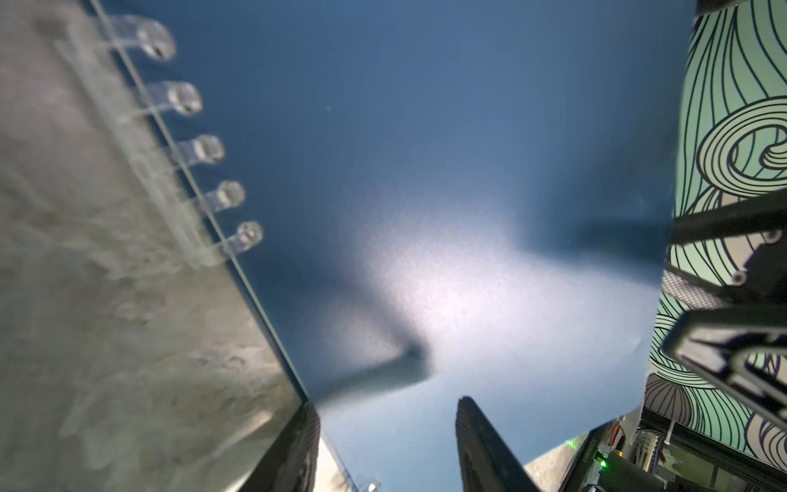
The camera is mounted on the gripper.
the spiral binding at x=108, y=35 distance (gripper tips): 113 mm
